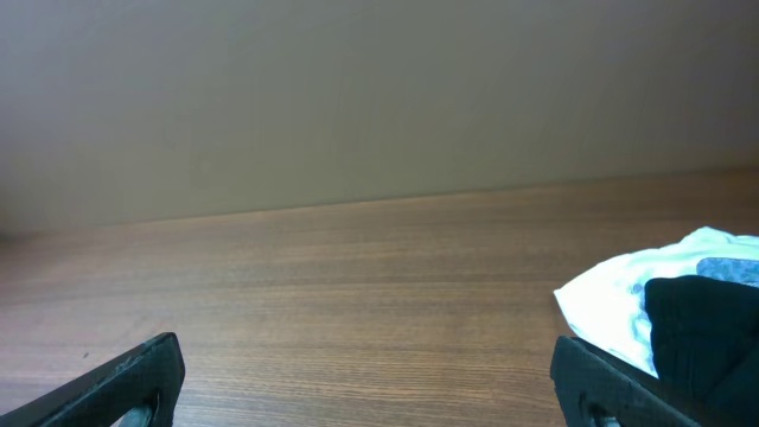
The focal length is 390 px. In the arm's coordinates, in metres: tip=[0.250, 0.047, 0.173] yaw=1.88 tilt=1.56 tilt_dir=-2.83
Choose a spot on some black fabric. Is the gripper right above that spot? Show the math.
Black fabric: at (702, 308)
Where the gripper would land: below the image
Gap right in the image ≈ 0.218 m
Gap up in the image ≈ 0.155 m
Image right, in the arm's axes = (cos(yaw), sin(yaw)) = (cos(1.88), sin(1.88)) = (-0.304, 0.953)
Image up, in the arm's axes = (-sin(yaw), cos(yaw)) = (-0.953, -0.304)
Move = gap right × image right + gap up × image up = 0.218 × (-0.304, 0.953) + 0.155 × (-0.953, -0.304) = (-0.214, 0.161) m
New position = tip + move = (0.250, 0.047) + (-0.214, 0.161) = (0.036, 0.208) m
Distance to move = √((-0.214)² + 0.161²) = 0.268 m
Lined up (within 0.02 m)? 0.268 ≥ 0.02, so no
